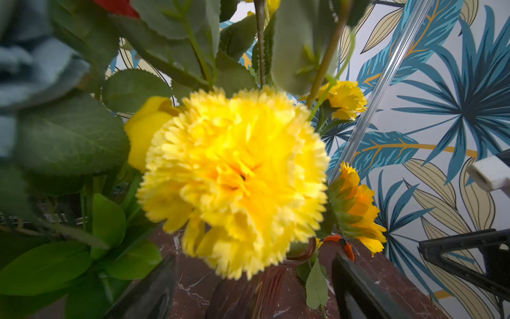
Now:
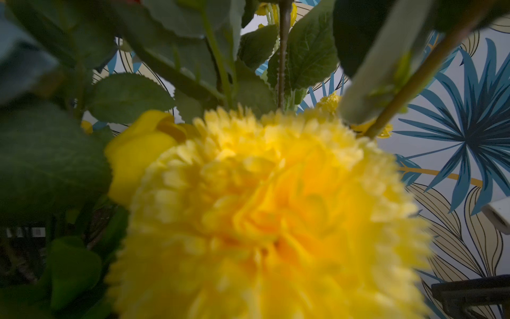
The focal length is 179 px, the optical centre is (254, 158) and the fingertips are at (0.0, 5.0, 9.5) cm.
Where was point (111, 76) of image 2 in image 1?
[119, 72]
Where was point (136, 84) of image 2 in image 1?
[139, 78]
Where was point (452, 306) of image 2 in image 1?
[431, 253]
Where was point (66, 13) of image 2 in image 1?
[81, 23]
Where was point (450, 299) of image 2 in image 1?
[430, 247]
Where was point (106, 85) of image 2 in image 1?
[115, 81]
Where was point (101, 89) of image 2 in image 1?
[111, 84]
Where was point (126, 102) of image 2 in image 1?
[132, 94]
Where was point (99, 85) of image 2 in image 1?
[110, 81]
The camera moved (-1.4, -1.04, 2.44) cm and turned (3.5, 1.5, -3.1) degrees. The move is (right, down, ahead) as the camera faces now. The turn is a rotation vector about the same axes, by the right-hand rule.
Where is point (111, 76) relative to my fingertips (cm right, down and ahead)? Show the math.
Same point in image 1: (119, 72)
Lens distortion: small
Without the rotation = (119, 72) rotated by (-3.5, -1.5, 3.1) degrees = (120, 76)
Disparity in x = 120 - 111 = 9 px, too small to triangulate
Depth by eye ≈ 11.0 cm
Right of the camera ≈ -8.8 cm
Down from the camera ≈ -4.8 cm
Offset = (right, down, depth) - fingertips = (-8.8, -4.8, 11.0) - (0.0, 5.0, 9.5) = (-8.8, -9.8, 1.5) cm
Between the fingers? no
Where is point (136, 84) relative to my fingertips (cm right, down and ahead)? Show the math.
Same point in image 1: (139, 78)
Lens distortion: small
Without the rotation = (139, 78) rotated by (-3.5, -1.5, 3.1) degrees = (140, 83)
Disparity in x = 140 - 136 = 4 px, too small to triangulate
Depth by eye ≈ 11.7 cm
Right of the camera ≈ -7.7 cm
Down from the camera ≈ -4.6 cm
Offset = (right, down, depth) - fingertips = (-7.7, -4.6, 11.7) - (0.0, 5.0, 9.5) = (-7.7, -9.6, 2.2) cm
Between the fingers? no
